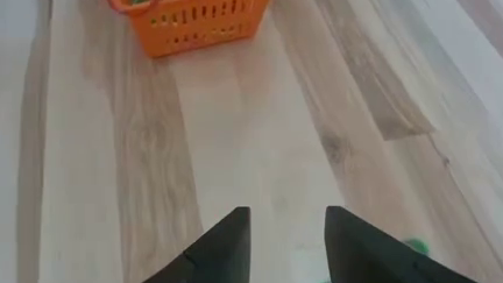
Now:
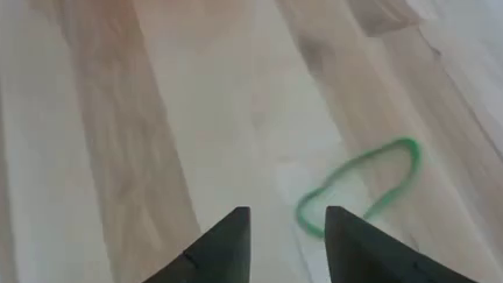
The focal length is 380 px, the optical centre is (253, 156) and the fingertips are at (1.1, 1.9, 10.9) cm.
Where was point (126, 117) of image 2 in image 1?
[158, 187]
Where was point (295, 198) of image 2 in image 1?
out of view
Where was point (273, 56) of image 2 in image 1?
[297, 146]
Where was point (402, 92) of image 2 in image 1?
[413, 195]
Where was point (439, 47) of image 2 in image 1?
[448, 156]
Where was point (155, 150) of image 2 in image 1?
[182, 223]
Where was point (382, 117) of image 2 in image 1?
[394, 216]
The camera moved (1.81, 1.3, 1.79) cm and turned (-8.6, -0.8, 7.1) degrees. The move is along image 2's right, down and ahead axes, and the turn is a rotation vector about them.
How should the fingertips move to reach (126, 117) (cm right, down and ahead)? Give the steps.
Match in image 1: (158, 187)
Lens distortion: small
Corrected for the turn = (158, 187) rotated by (8.6, 0.8, -7.1) degrees = (165, 141)
Parallax in x = 165 − 126 = 39 px
Pixels from centre = 165 − 253 = -88 px
Depth = (focal length × move right − pixels from centre × move ahead) / parallax = (380 × 1.81 − (-88) × 1.79) / 39 = (687.8 − (-157.52)) / 39 = 845.32 / 39 = 21.7 cm
Right of the camera = (x − centre x) × depth / focal length = (126 − 253) × 21.7 / 380 = -7.3 cm
Down from the camera = (y − centre y) × depth / focal length = (117 − 156) × 21.7 / 380 = -2.2 cm
Offset = (right, down, depth) − fingertips = (-7.3, -2.2, 21.7) − (1.1, 1.9, 10.9) = (-8.4, -4.1, 10.8) cm
Between the fingers? no
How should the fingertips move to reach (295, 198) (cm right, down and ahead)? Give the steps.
Match in image 1: out of view, so can't triangulate
Depth by eye ≈ 19.5 cm
Right of the camera = (x − centre x) × depth / focal length = (295 − 253) × 19.5 / 380 = 2.2 cm
Down from the camera = (y − centre y) × depth / focal length = (198 − 156) × 19.5 / 380 = 2.2 cm
Offset = (right, down, depth) − fingertips = (2.2, 2.2, 19.5) − (1.1, 1.9, 10.9) = (1.1, 0.3, 8.6) cm
Between the fingers? no
